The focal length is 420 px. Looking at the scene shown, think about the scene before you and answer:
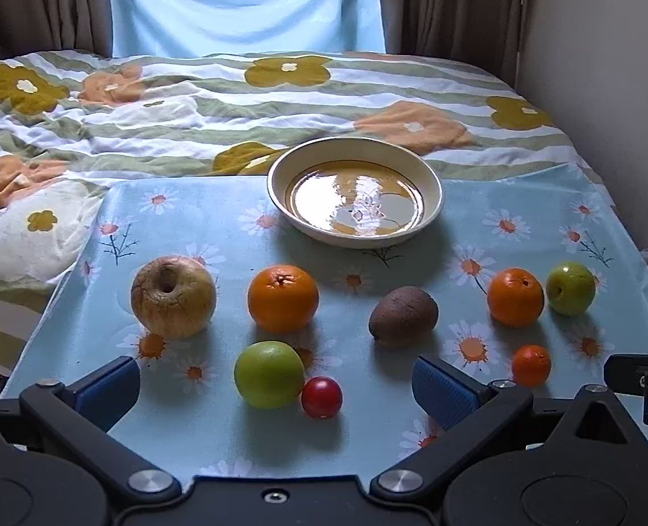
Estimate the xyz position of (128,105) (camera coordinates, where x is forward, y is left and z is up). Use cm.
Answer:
(109.6, 56.9, 47.1)

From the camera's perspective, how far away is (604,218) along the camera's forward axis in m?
0.49

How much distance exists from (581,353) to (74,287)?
50.3 centimetres

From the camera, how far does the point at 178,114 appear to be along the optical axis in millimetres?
1034

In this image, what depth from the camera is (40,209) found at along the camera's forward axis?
28.73 inches

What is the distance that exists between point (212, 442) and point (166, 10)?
171.6 cm

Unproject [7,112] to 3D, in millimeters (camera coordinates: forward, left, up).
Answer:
(929, 913, 451)

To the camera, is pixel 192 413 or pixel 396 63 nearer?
pixel 192 413

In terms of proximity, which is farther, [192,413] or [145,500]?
[192,413]

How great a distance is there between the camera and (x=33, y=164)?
0.89 meters

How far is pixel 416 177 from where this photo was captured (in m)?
0.51

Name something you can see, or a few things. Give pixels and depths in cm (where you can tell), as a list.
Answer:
- empty cream bowl (355, 191): 50.1 cm
- flowered striped duvet (192, 114): 103.6 cm
- brown kiwi (403, 314): 34.2 cm
- wall (635, 41)
- light-blue daisy cloth (538, 217): 49.5 cm
- yellow apple (173, 297): 31.9 cm

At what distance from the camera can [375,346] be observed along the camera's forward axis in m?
0.36

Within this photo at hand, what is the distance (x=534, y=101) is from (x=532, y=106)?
0.950 ft

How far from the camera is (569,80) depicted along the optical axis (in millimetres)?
1121

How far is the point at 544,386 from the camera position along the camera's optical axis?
33.0cm

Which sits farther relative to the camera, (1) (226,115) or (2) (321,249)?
(1) (226,115)

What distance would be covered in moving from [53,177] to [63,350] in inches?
28.50
